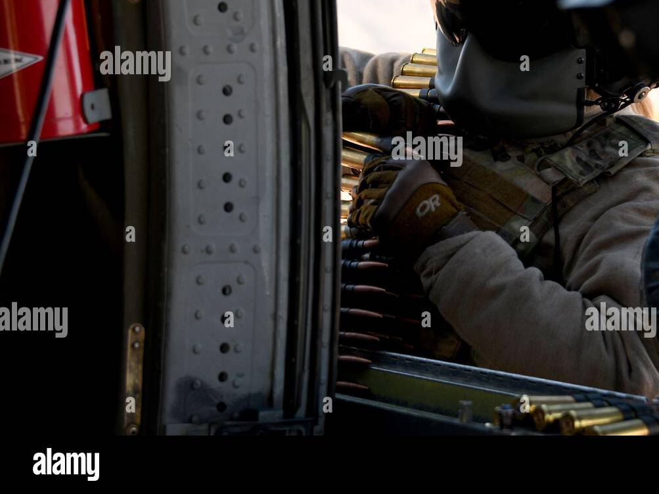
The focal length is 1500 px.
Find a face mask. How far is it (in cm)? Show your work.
Pixel: (511, 90)
Opposite edges: (435, 81), (583, 101)
Size in the image = sqrt((583 - 435)^2 + (101 - 81)^2) = 149 px
Physical size: about 18.7 cm
Depth = focal length * physical size / size in the image = 1500 * 18.7 / 149 = 188.3 cm
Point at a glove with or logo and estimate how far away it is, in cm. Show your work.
Pixel: (407, 206)
Opposite edges: (358, 187), (476, 228)
Size in the image = sqrt((476 - 358)^2 + (228 - 187)^2) = 125 px
Physical size: about 15.3 cm
Depth = focal length * physical size / size in the image = 1500 * 15.3 / 125 = 183.6 cm
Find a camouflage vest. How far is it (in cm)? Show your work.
Pixel: (545, 186)
Opposite edges: (435, 335), (645, 117)
Size in the image = sqrt((645 - 435)^2 + (335 - 117)^2) = 303 px
Physical size: about 38.5 cm
Depth = focal length * physical size / size in the image = 1500 * 38.5 / 303 = 190.6 cm
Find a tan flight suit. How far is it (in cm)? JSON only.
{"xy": [584, 281], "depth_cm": 181.3}
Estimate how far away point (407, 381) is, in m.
1.515
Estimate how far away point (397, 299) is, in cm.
187.3
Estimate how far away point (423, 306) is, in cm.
186.3
